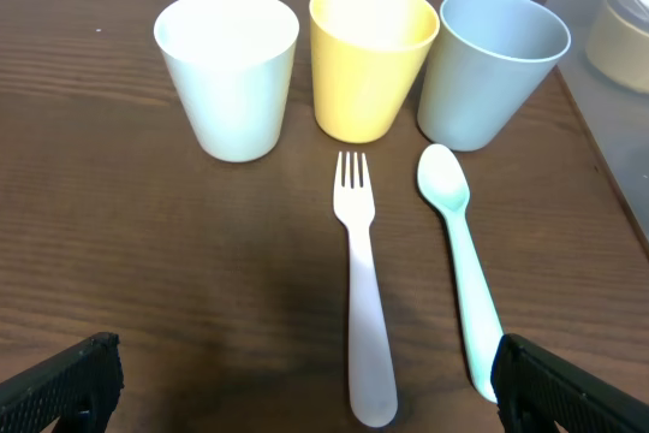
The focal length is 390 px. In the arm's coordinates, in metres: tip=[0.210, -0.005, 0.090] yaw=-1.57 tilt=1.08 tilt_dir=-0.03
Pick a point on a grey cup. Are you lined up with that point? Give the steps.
Grey cup: pixel (504, 41)
Where the gripper would land if lowered vertically: (285, 421)
Error right in the image ~ 0.139 m
Error up in the image ~ 0.225 m
Image right, in the arm's axes = (cos(yaw), sin(yaw)) = (cos(-1.57), sin(-1.57)) = (0.001, -1.000)
Image up, in the arm's axes = (-sin(yaw), cos(yaw)) = (1.000, 0.001)
Move = error right * image right + error up * image up = 0.139 * (0.001, -1.000) + 0.225 * (1.000, 0.001) = (0.225, -0.139) m
New position = tip + move = (0.210, -0.005) + (0.225, -0.139) = (0.435, -0.144) m
Length of the move = sqrt(0.225**2 + (-0.139)**2) = 0.264 m
Lined up (within 0.02 m)? 0.264 >= 0.02, so no
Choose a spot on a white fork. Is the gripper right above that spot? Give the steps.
White fork: pixel (369, 362)
Where the gripper would land if lowered vertically: (285, 421)
Error right in the image ~ 0.040 m
Error up in the image ~ 0.027 m
Image right, in the arm's axes = (cos(yaw), sin(yaw)) = (cos(-1.57), sin(-1.57)) = (0.001, -1.000)
Image up, in the arm's axes = (-sin(yaw), cos(yaw)) = (1.000, 0.001)
Move = error right * image right + error up * image up = 0.040 * (0.001, -1.000) + 0.027 * (1.000, 0.001) = (0.027, -0.040) m
New position = tip + move = (0.210, -0.005) + (0.027, -0.040) = (0.237, -0.045) m
Length of the move = sqrt(0.027**2 + (-0.040)**2) = 0.048 m
Lined up (within 0.02 m)? 0.048 >= 0.02, so no
